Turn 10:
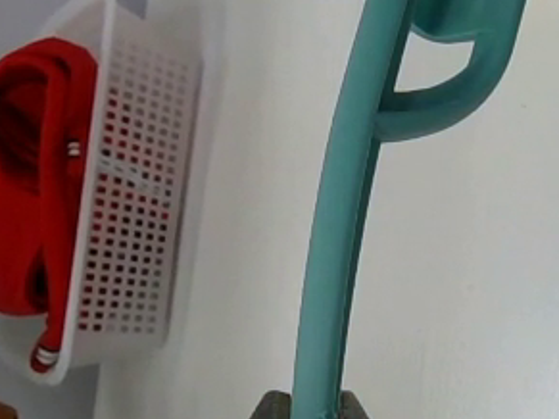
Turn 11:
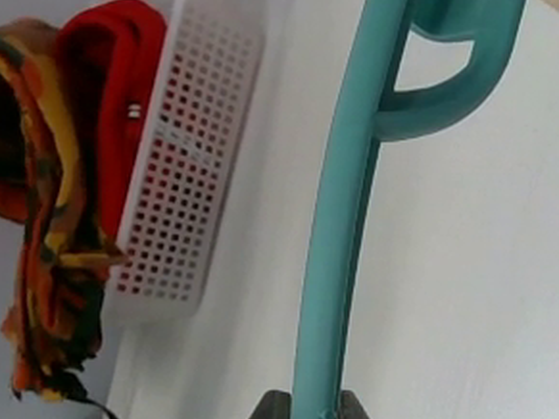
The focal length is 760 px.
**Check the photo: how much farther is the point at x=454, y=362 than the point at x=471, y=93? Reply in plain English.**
Behind the point at x=471, y=93, at a greater camera distance, sits the point at x=454, y=362, by 31.6 centimeters.

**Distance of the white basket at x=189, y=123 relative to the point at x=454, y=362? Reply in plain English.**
Straight-line distance, the point at x=454, y=362 to the white basket at x=189, y=123: 33.5 centimeters.

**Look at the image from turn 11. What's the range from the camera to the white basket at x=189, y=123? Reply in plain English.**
The range from the camera to the white basket at x=189, y=123 is 66.8 centimeters.

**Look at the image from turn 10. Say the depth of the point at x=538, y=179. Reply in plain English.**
The point at x=538, y=179 is at a depth of 37.8 centimeters.

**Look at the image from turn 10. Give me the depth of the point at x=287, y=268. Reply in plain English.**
The point at x=287, y=268 appears at a camera distance of 55.5 centimeters.

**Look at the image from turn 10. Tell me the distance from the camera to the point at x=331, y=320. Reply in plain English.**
The distance from the camera to the point at x=331, y=320 comes out to 10.7 centimeters.

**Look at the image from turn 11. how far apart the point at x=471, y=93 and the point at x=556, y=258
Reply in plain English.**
The real-world distance between the point at x=471, y=93 and the point at x=556, y=258 is approximately 30.4 centimeters.

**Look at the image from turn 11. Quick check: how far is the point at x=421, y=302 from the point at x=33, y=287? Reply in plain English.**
The vector from the point at x=421, y=302 to the point at x=33, y=287 has a length of 33.6 centimeters.

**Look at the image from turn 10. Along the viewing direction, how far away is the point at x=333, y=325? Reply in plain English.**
The camera sees the point at x=333, y=325 at a depth of 10.7 centimeters.

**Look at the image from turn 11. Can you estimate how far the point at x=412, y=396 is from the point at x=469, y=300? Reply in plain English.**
The distance from the point at x=469, y=300 to the point at x=412, y=396 is 7.2 centimeters.

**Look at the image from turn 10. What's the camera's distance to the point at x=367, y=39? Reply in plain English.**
The point at x=367, y=39 lies at roughly 11.2 centimeters from the camera.

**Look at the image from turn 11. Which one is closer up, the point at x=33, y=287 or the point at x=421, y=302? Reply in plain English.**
From the camera's viewpoint, the closer of the point at x=33, y=287 and the point at x=421, y=302 is the point at x=421, y=302.

